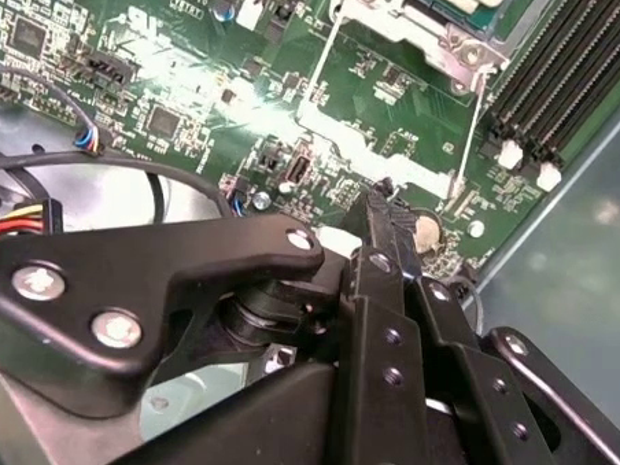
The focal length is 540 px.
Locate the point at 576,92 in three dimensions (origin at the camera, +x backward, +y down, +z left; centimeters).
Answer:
(-21.7, -5.7, -10.9)

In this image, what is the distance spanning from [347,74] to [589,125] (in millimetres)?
104

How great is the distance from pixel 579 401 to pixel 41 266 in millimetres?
101

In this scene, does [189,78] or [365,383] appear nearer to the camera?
[365,383]

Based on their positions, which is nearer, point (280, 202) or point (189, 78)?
point (189, 78)

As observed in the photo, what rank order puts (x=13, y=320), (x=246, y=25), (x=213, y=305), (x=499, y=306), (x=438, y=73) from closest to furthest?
(x=13, y=320), (x=213, y=305), (x=246, y=25), (x=438, y=73), (x=499, y=306)

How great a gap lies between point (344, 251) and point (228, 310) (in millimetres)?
38

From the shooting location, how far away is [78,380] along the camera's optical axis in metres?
0.065

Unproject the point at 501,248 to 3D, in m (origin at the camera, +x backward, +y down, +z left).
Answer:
(-0.257, 0.008, -0.092)

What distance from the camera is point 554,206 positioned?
237 mm

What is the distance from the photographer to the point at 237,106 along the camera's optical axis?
0.754 ft

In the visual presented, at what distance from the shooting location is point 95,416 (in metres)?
0.069

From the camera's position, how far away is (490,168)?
23.8 cm

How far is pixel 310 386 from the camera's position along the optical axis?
8.3 centimetres

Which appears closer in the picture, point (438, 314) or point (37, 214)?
point (438, 314)

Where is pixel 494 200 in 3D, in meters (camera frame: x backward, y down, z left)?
(-0.246, -0.014, -0.085)

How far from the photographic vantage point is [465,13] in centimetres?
20.1

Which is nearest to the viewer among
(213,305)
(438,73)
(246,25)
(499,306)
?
(213,305)

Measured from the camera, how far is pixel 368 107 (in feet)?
0.746

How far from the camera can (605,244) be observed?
7.79 inches

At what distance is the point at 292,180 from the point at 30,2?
0.392 ft

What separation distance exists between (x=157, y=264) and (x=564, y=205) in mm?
199
